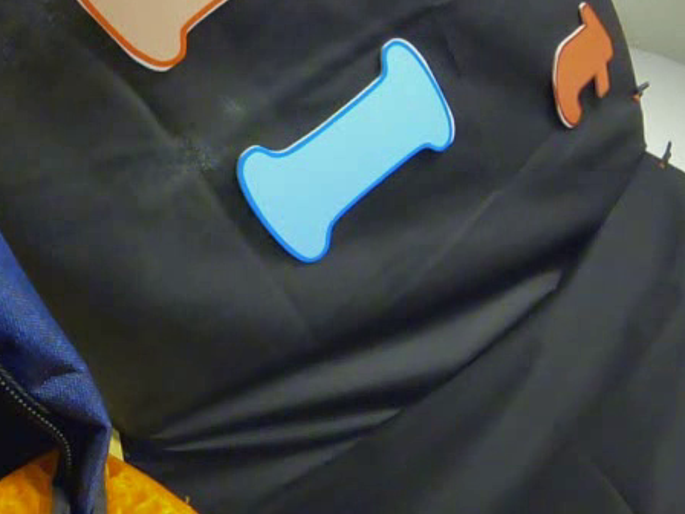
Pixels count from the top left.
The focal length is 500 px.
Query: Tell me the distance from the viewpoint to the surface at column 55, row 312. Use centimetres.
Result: 47.2 cm
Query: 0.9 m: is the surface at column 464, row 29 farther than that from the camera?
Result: nope
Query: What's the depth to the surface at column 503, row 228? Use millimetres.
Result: 768 mm
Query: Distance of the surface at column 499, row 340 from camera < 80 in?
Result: yep
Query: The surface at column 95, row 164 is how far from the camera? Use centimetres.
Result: 42.6 cm
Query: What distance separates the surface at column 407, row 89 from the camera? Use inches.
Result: 22.5 in
